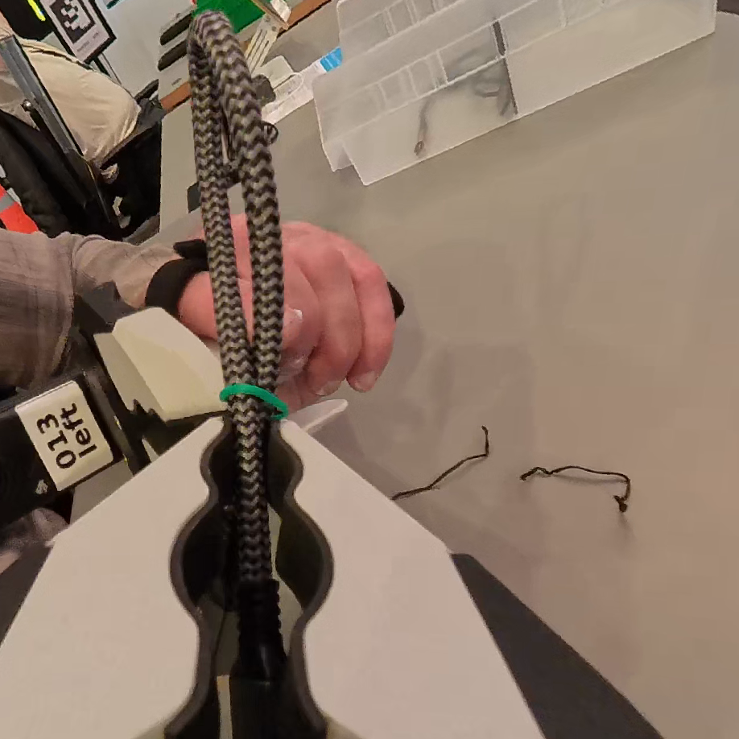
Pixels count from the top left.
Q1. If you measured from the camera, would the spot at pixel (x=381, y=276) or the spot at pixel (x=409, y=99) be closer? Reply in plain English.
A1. For the spot at pixel (x=381, y=276) versus the spot at pixel (x=409, y=99), closer to the camera is the spot at pixel (x=381, y=276).

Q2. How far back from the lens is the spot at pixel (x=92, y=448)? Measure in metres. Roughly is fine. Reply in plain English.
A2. Measured from the camera, the spot at pixel (x=92, y=448) is 0.26 m away.

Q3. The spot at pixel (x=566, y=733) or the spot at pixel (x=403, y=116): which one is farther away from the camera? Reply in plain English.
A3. Given the spot at pixel (x=566, y=733) and the spot at pixel (x=403, y=116), the farther one from the lens is the spot at pixel (x=403, y=116).

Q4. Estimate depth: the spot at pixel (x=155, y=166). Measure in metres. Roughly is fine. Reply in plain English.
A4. The z-distance from the camera to the spot at pixel (x=155, y=166) is 2.33 m.

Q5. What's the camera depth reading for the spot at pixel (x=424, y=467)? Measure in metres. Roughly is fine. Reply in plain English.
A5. The depth at the spot at pixel (x=424, y=467) is 0.35 m.

